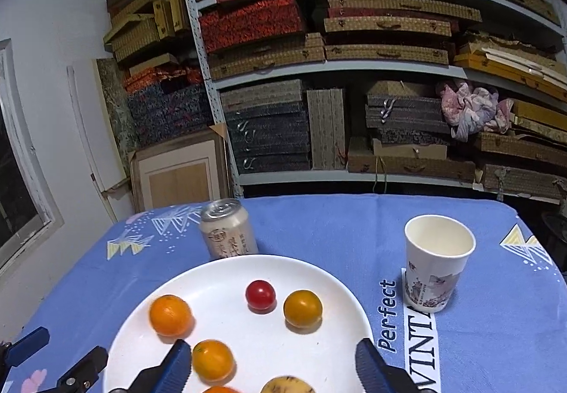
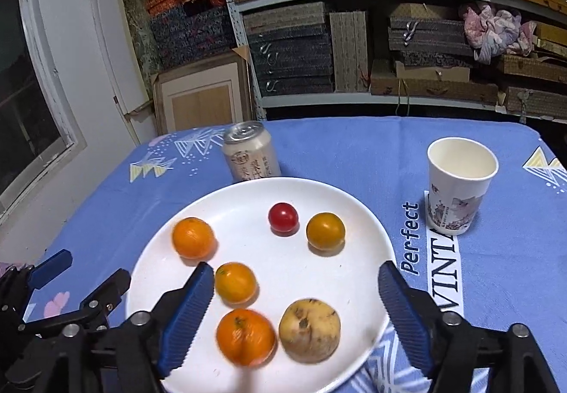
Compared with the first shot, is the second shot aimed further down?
yes
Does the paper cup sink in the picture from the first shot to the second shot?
no
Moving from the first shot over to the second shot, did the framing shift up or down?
down
